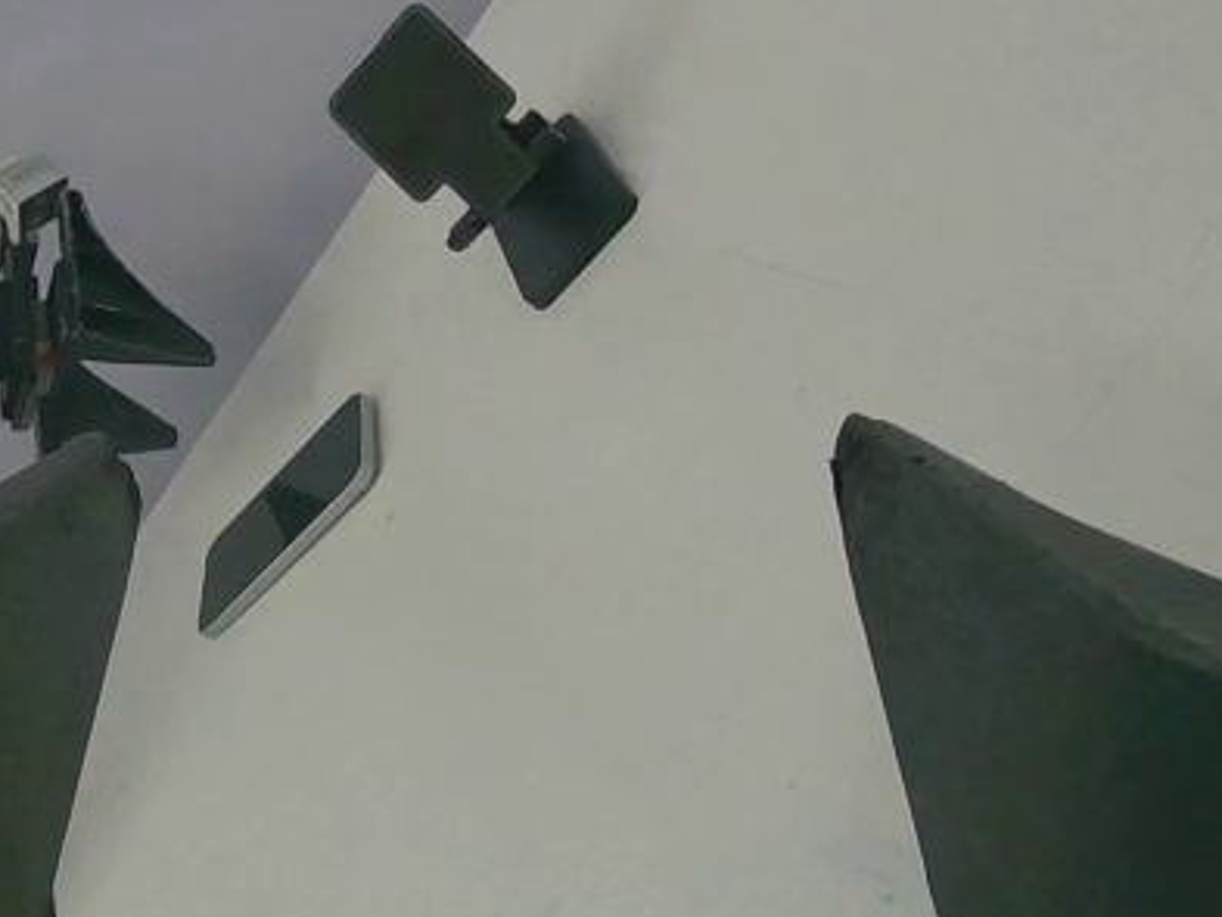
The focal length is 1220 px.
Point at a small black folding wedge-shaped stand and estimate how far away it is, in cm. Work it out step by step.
Pixel: (421, 104)
Edge pixels: (369, 57), (596, 256)
Apparent size = √((596 - 369)² + (256 - 57)²) = 302 px
Actual size ≈ 13.8 cm
Distance = focal length · actual size / apparent size = 1220 · 13.8 / 302 = 55.7 cm
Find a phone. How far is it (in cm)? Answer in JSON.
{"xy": [331, 470], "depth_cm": 62.5}
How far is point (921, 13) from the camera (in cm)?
46.6
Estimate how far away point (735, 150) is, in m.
0.52
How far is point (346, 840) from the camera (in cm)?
46.3
